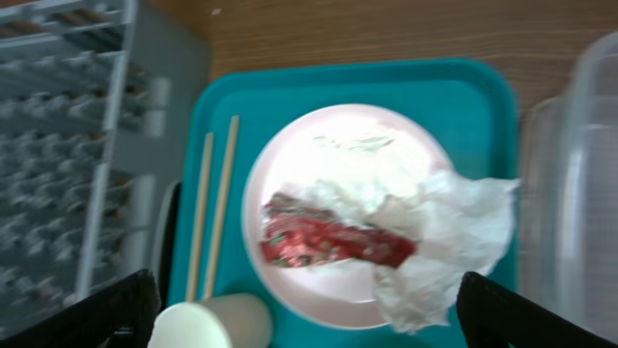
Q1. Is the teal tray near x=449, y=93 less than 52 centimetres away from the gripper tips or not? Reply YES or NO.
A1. YES

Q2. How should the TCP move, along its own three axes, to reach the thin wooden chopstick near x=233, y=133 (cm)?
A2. 8 centimetres left / 3 centimetres down / 24 centimetres forward

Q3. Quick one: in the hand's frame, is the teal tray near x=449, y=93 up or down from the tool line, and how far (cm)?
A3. 2 centimetres up

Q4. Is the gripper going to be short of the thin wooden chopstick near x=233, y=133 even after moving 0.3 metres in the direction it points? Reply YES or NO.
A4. NO

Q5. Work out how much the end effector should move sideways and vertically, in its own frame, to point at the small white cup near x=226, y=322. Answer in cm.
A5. 6 centimetres left / 12 centimetres down

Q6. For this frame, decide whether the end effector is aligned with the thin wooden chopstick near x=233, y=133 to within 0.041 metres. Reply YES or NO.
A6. NO

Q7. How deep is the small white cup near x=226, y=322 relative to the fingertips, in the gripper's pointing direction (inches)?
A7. ~3 inches

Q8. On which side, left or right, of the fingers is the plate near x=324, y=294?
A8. right

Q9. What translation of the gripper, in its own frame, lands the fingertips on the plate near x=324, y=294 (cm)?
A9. 2 centimetres right / 14 centimetres down / 14 centimetres forward

